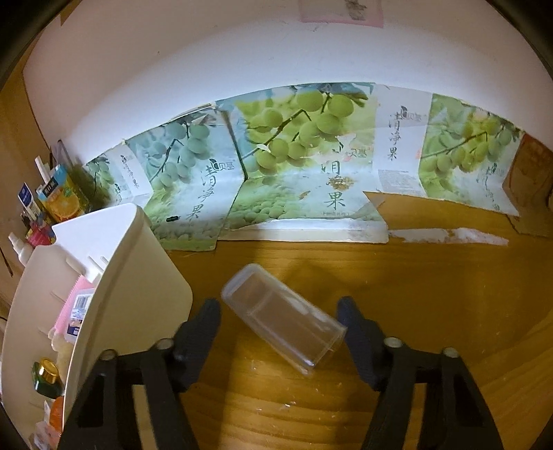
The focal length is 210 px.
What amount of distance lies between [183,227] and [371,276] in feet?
0.619

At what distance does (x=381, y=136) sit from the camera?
181 millimetres

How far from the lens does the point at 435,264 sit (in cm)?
13.6

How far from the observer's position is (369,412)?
8.6 cm

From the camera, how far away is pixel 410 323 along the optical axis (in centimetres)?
11.5

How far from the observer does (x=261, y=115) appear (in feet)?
0.611

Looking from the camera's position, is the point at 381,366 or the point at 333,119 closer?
the point at 381,366

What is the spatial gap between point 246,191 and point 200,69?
0.485 feet

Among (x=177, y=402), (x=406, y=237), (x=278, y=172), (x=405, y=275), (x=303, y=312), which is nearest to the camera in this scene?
(x=177, y=402)

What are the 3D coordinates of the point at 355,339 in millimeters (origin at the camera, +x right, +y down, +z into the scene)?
(34, 43, 85)

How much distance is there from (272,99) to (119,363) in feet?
0.741

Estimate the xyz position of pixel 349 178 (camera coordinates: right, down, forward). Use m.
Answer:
(0.076, -0.071, 0.216)

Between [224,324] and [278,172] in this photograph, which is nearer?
[224,324]

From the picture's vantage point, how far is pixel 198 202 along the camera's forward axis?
238 mm

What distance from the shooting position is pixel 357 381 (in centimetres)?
10.0

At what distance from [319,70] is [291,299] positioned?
0.189 metres

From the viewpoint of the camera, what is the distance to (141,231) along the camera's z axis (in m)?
0.095
